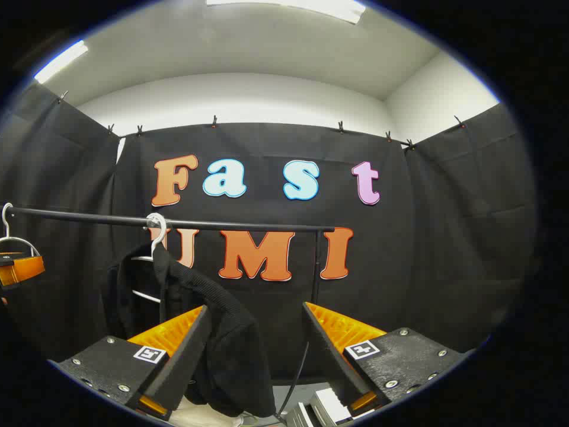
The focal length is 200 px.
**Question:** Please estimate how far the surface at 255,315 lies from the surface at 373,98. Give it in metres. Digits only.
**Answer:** 2.589

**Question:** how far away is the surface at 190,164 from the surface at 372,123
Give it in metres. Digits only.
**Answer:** 1.587

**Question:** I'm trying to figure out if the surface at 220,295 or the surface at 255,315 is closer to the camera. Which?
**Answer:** surface at 220,295

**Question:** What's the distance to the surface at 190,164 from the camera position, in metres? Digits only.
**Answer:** 1.054

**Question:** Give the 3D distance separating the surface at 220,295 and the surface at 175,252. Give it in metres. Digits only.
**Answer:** 0.804

